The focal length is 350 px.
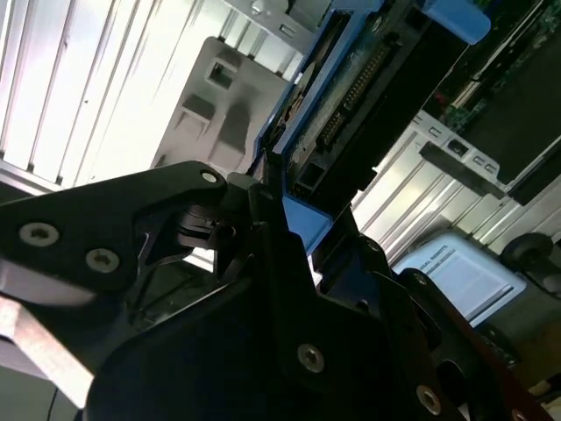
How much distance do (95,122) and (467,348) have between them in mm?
497

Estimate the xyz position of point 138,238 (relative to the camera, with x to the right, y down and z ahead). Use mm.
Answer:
(-35, 7, 88)

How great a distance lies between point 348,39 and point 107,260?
119 millimetres

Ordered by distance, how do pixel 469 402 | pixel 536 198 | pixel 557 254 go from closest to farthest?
pixel 469 402 → pixel 536 198 → pixel 557 254

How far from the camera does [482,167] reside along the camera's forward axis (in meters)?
0.31

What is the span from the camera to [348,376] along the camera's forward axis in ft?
0.22

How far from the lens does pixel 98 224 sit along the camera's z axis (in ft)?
0.24

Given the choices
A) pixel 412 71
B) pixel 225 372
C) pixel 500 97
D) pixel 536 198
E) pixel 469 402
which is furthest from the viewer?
pixel 536 198

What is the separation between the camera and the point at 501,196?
1.133 ft

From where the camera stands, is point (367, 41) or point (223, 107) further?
point (223, 107)

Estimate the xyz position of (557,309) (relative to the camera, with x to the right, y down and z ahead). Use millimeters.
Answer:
(1456, 525, 1799)

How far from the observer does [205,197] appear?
10.2 cm

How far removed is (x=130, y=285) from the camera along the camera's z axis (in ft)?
0.21

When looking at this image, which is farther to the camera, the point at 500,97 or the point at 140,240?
the point at 500,97

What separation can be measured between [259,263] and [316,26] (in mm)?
237

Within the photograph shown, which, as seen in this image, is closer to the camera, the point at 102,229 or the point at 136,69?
the point at 102,229

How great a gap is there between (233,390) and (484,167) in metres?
0.33

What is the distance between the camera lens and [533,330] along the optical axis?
1.88 meters

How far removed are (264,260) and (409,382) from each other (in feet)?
0.13

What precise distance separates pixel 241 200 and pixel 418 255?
48.9cm

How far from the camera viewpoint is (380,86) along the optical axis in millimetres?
115

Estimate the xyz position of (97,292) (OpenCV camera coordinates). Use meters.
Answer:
(-0.032, 0.015, 0.062)

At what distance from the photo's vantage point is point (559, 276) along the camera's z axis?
52.6 cm
